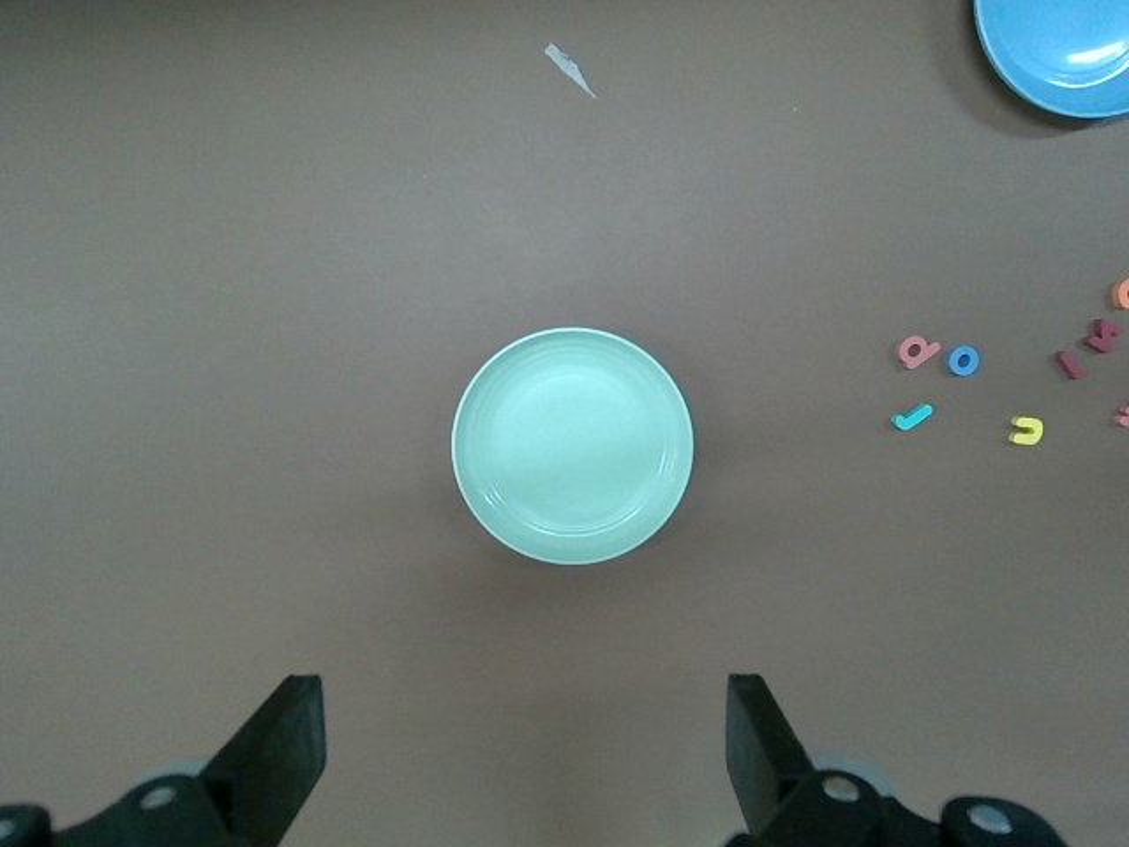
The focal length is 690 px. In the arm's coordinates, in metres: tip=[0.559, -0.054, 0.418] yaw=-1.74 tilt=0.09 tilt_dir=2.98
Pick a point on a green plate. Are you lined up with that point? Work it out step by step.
Green plate: at (574, 436)
Spot straight below the gripper: (557, 414)
Error right in the image ≈ 0.013 m
Error up in the image ≈ -0.019 m
Image right, in the arm's axes = (cos(yaw), sin(yaw)) = (cos(-1.74), sin(-1.74)) = (-0.168, -0.986)
Image up, in the arm's axes = (-sin(yaw), cos(yaw)) = (0.986, -0.168)
Move = error right × image right + error up × image up = 0.013 × (-0.168, -0.986) + (-0.019) × (0.986, -0.168) = (-0.021, -0.010) m
Target = tip + move = (0.559, -0.054) + (-0.021, -0.010) = (0.538, -0.064) m
Length of the move = √((-0.021)² + (-0.010)²) = 0.023 m
Lined up (within 0.02 m)? 0.023 ≥ 0.02, so no
